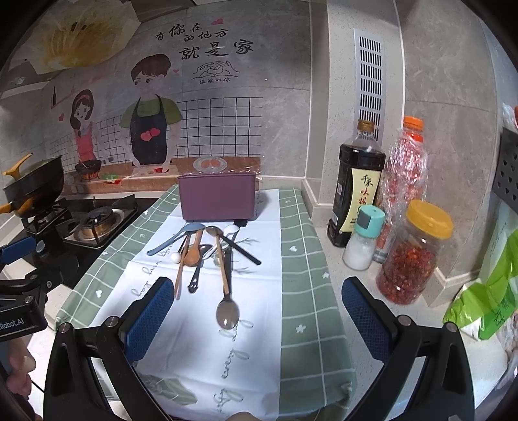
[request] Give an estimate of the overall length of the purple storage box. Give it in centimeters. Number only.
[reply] 17.7
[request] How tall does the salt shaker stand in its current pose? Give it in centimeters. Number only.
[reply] 11.5
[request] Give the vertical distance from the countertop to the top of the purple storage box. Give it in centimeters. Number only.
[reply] 11.4
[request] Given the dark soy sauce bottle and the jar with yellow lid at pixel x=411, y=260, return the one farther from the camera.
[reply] dark soy sauce bottle
